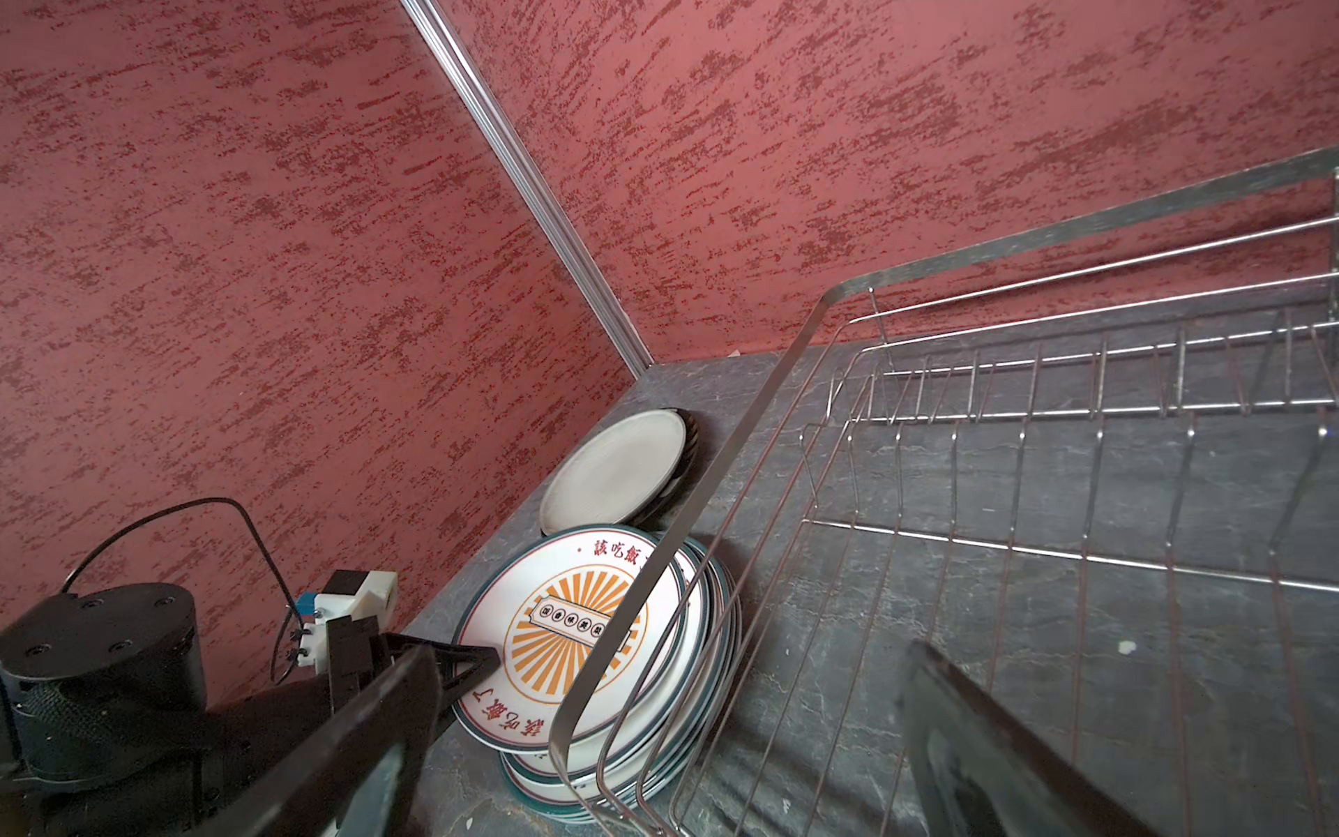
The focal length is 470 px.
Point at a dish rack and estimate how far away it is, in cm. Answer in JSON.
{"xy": [1048, 492], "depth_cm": 29.9}
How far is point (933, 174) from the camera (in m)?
0.426
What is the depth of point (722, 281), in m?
0.669
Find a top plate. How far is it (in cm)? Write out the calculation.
Pixel: (611, 478)
Edge pixels: (541, 529), (684, 423)
Size in pixels = sqrt((684 - 541)**2 + (529 - 423)**2) = 178 px
True size ~ 20.6 cm
Distance = focal length * true size / size in pixels = 470 * 20.6 / 178 = 54.4 cm
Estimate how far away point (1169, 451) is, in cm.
27.8
